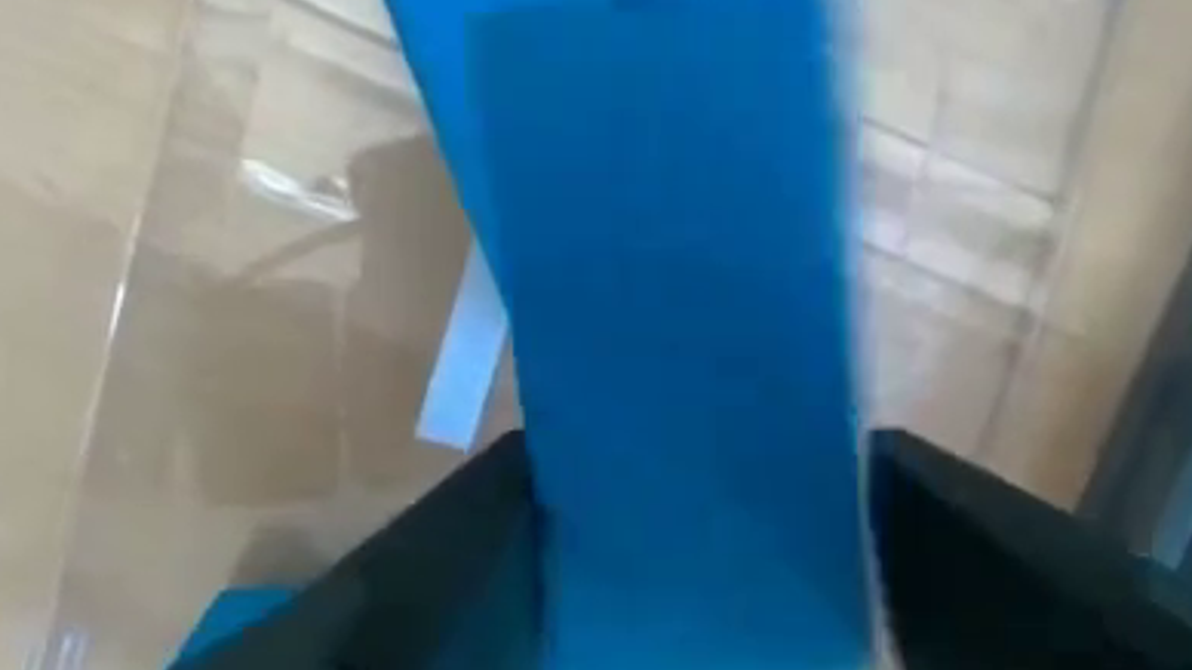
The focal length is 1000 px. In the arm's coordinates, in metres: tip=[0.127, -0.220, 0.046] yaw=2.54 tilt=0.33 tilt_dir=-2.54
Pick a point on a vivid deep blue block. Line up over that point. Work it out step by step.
Vivid deep blue block: pixel (674, 321)
Going straight down, the gripper lands at: (705, 488)
Offset right in the picture ≈ -0.008 m
Offset up in the picture ≈ 0.020 m
Picture right, in the arm's axes = (cos(yaw), sin(yaw)) = (cos(2.54), sin(2.54)) = (-0.824, 0.566)
Picture up, in the arm's axes = (-sin(yaw), cos(yaw)) = (-0.566, -0.824)
Move = offset right · picture right + offset up · picture up = -0.008 · (-0.824, 0.566) + 0.020 · (-0.566, -0.824) = (-0.005, -0.021) m
Target = tip + move = (0.127, -0.220) + (-0.005, -0.021) = (0.122, -0.241) m
Length of the move = √((-0.005)² + (-0.021)²) = 0.022 m
Lined up before the move (within 0.02 m)? 0.022 ≥ 0.02, so no
